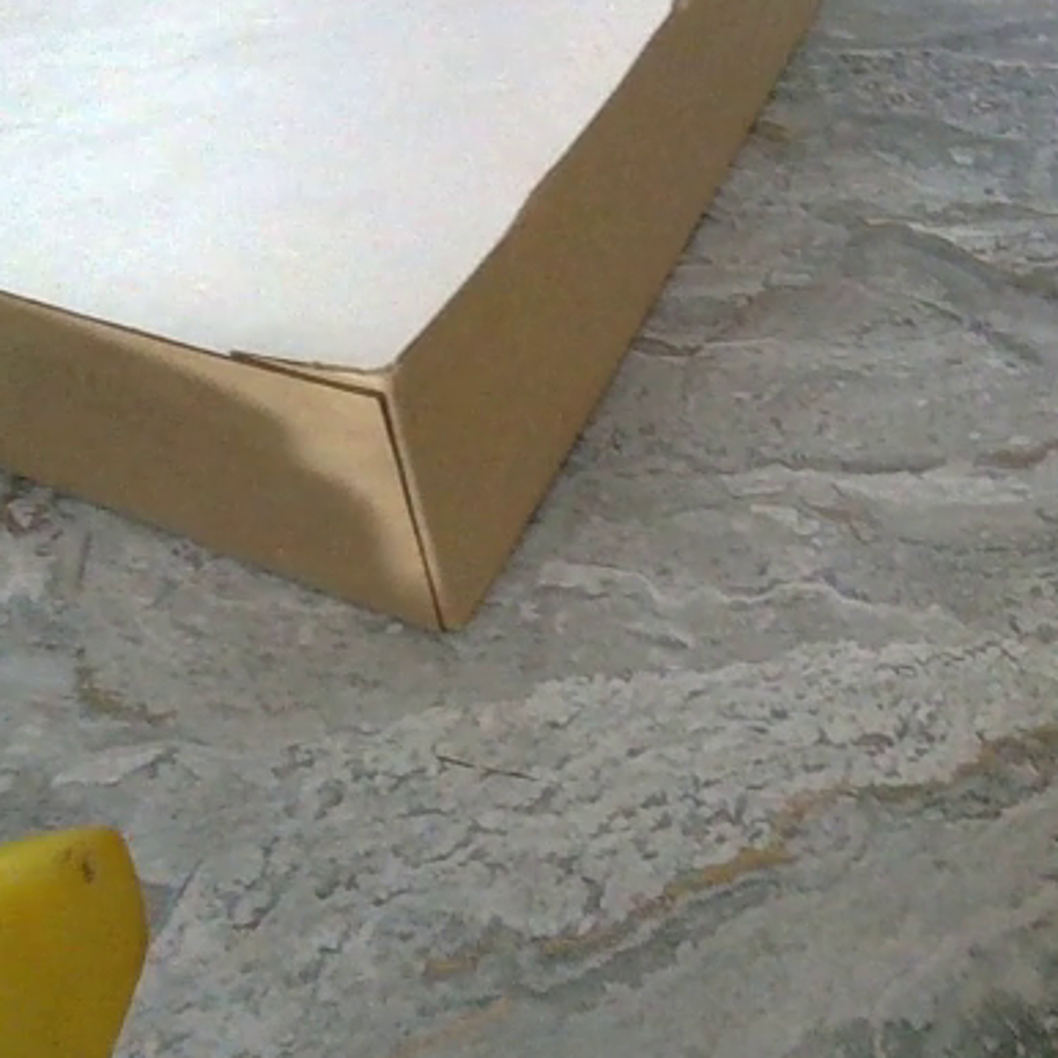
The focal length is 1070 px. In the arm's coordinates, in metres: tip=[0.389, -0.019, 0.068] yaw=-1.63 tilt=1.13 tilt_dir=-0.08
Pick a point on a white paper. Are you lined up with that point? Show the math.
White paper: at (226, 78)
Going straight down, the gripper lands at: (662, 1015)
Gap right in the image ≈ -0.080 m
Gap up in the image ≈ 0.154 m
Image right, in the arm's axes = (cos(yaw), sin(yaw)) = (cos(-1.63), sin(-1.63)) = (-0.059, -0.998)
Image up, in the arm's axes = (-sin(yaw), cos(yaw)) = (0.998, -0.059)
Move = gap right × image right + gap up × image up = -0.080 × (-0.059, -0.998) + 0.154 × (0.998, -0.059) = (0.158, 0.071) m
New position = tip + move = (0.389, -0.019) + (0.158, 0.071) = (0.547, 0.052) m
Distance to move = √(0.158² + 0.071²) = 0.173 m
Lined up (within 0.02 m)? 0.173 ≥ 0.02, so no
